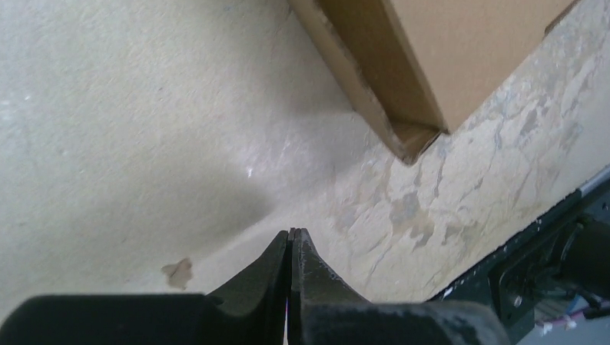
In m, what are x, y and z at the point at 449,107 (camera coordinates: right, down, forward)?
(0.052, -0.023, 0.119)

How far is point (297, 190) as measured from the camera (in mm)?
173

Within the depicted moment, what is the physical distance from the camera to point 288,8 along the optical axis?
0.147 meters

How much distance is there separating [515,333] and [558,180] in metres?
0.150

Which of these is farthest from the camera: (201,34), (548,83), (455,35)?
(548,83)

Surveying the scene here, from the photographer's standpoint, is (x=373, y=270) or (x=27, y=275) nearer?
(x=27, y=275)

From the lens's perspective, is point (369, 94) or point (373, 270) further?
point (373, 270)

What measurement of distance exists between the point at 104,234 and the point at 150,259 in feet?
0.074

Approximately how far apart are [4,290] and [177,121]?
0.304ft

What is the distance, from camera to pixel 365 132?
0.599 ft

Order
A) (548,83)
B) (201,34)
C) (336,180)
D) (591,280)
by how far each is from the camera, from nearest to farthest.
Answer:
(201,34) → (336,180) → (548,83) → (591,280)

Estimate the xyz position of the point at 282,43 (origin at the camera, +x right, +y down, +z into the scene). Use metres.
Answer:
(-0.010, -0.058, 0.150)

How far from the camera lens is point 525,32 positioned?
0.125 meters

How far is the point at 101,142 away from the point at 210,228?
0.059m

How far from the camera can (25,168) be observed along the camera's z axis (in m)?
0.121

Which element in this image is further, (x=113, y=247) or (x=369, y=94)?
(x=113, y=247)

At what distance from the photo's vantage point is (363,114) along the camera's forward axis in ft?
0.515

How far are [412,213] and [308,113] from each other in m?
0.103

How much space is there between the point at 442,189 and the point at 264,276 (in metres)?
0.171

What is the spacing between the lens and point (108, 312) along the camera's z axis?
0.105 feet

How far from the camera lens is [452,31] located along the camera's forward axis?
0.110 metres

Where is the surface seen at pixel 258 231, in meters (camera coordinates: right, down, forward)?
(-0.024, 0.030, 0.170)

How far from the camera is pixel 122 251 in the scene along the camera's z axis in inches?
5.64
